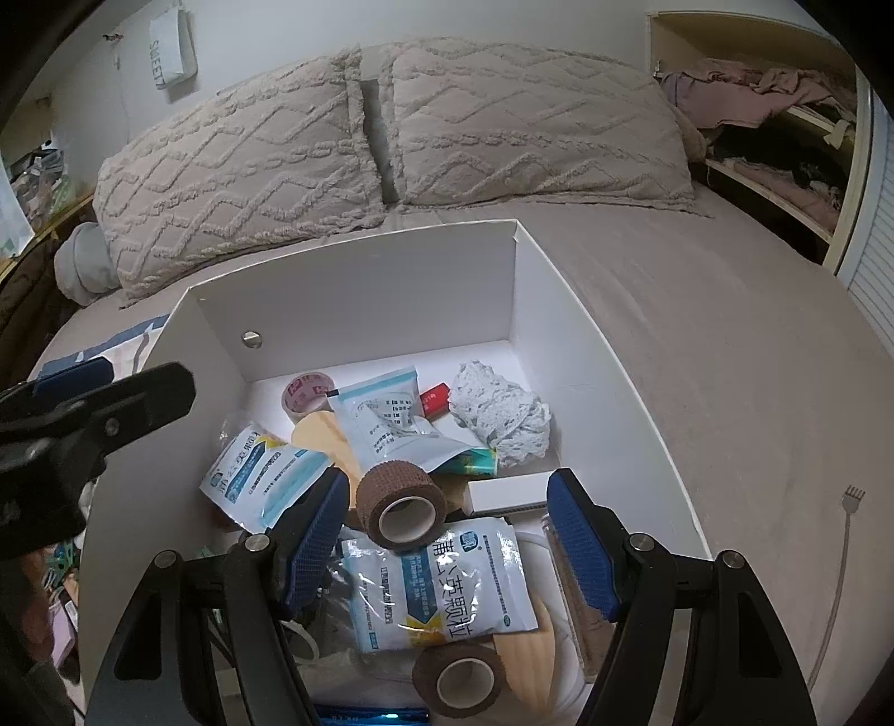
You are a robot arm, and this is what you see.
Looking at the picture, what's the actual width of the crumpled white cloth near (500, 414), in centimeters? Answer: 4.2 cm
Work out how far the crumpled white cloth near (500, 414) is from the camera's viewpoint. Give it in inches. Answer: 8.0 in
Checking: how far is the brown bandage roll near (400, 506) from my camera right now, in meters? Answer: 0.160 m
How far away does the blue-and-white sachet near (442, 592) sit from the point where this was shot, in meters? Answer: 0.144 m
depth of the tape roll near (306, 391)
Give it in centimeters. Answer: 24.4 cm
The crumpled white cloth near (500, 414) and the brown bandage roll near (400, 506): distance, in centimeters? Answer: 8.2 cm
